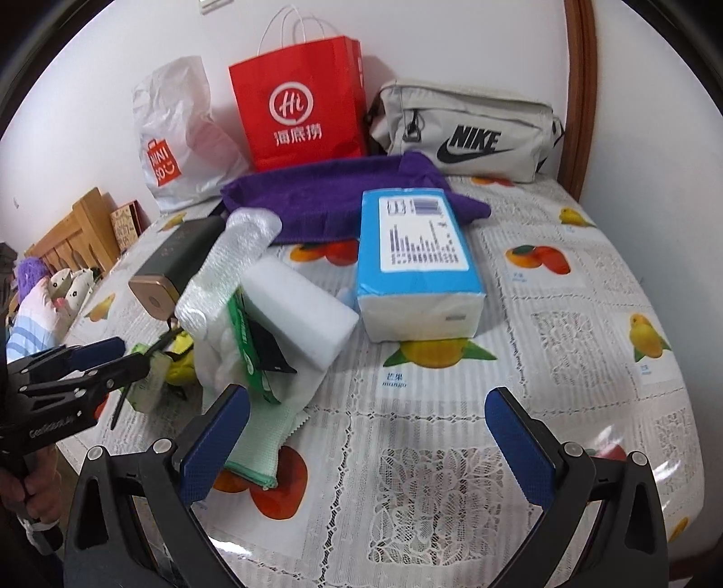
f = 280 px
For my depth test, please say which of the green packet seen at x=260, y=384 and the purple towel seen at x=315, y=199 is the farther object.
The purple towel
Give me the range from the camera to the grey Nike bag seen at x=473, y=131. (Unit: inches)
15.1 inches
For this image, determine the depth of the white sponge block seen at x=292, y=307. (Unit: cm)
17.3 centimeters
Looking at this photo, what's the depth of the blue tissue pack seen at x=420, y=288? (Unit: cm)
18.2 centimeters
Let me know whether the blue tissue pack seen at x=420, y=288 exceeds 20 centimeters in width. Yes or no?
No
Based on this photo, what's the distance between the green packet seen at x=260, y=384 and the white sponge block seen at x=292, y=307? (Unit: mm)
58 millimeters
